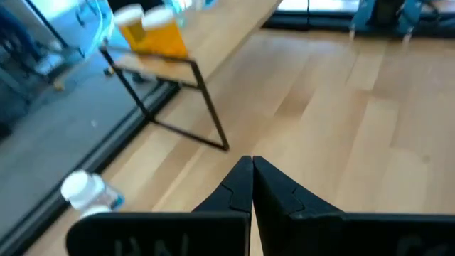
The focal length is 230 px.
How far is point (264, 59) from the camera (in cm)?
55.3
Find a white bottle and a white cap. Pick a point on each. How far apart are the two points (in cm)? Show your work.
White bottle: pixel (92, 196), depth ≈ 33.0 cm
White cap: pixel (158, 16), depth ≈ 30.7 cm
Gap across the image ≈ 26.9 cm
Depth gap = 33.0 - 30.7 = 2.3 cm
Distance = sqrt(gap across the image^2 + depth gap^2) = sqrt(26.9^2 + 2.3^2) = 27.0 cm
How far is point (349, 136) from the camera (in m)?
0.367
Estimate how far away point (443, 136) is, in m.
0.331
